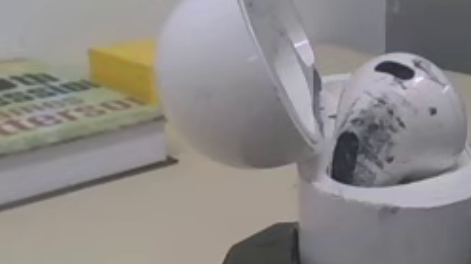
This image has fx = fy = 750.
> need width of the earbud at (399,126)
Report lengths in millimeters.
About 14 millimetres.
